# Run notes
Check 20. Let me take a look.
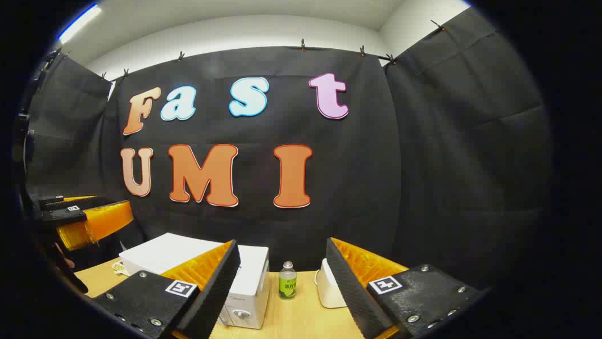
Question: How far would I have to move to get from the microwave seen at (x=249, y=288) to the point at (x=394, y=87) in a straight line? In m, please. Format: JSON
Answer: {"estimate_m": 1.291}

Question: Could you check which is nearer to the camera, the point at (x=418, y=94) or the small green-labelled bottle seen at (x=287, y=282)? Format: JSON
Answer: {"estimate": "small green-labelled bottle seen at (x=287, y=282)"}

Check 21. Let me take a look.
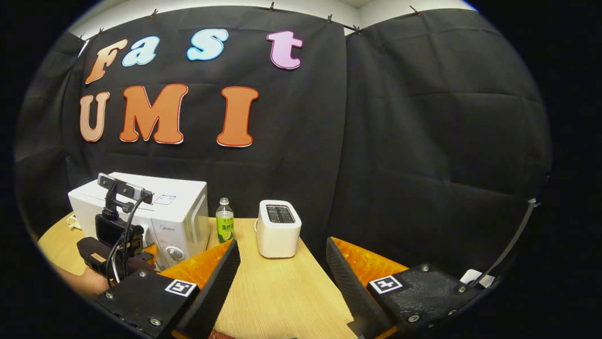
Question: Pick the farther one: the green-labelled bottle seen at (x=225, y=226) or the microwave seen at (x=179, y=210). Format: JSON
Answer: {"estimate": "green-labelled bottle"}

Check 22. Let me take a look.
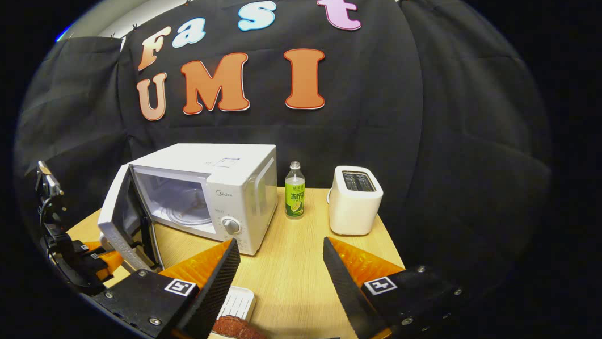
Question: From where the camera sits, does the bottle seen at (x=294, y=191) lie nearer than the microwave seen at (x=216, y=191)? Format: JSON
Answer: {"estimate": false}

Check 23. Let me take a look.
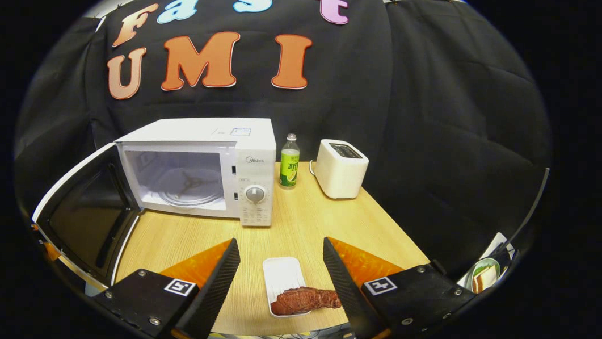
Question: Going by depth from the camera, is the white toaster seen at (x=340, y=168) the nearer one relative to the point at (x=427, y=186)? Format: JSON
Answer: {"estimate": true}

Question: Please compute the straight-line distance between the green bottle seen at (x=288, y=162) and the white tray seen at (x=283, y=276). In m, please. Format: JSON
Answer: {"estimate_m": 0.410}

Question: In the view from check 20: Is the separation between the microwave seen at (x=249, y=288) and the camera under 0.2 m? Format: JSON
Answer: {"estimate": false}

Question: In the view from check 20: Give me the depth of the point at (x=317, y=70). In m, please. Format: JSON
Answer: {"estimate_m": 0.864}

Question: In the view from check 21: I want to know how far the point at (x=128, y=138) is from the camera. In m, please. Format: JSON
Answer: {"estimate_m": 0.554}

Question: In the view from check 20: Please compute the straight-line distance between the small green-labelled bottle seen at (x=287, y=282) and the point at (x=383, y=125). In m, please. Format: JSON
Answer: {"estimate_m": 0.922}

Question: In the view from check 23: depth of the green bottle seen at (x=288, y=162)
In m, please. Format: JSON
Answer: {"estimate_m": 0.615}

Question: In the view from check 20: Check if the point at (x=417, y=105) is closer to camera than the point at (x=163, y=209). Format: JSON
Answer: {"estimate": false}

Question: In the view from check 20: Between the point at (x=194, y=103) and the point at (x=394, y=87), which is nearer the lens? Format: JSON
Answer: {"estimate": "point at (x=194, y=103)"}

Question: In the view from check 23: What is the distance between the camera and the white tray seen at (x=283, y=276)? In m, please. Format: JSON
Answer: {"estimate_m": 0.310}

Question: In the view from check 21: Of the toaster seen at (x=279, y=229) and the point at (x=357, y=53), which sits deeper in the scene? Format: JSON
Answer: {"estimate": "point at (x=357, y=53)"}

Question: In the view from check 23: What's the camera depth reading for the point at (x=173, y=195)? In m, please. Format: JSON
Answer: {"estimate_m": 0.448}

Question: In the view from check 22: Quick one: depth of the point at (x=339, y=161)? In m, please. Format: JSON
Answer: {"estimate_m": 0.822}

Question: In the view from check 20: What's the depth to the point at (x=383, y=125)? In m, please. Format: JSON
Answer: {"estimate_m": 0.884}

